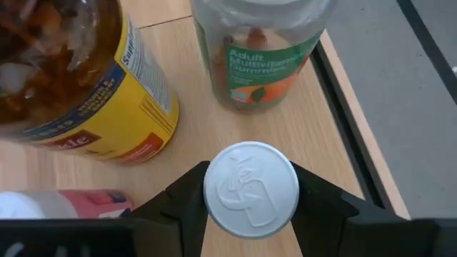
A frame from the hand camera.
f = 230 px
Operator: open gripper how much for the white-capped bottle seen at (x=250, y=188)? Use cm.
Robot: 3.4 cm.
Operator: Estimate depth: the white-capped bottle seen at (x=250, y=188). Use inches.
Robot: 3.2 in.
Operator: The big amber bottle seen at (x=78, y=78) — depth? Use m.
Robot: 0.072 m.
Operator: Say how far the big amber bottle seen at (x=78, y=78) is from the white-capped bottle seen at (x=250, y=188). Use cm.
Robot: 6.7 cm.
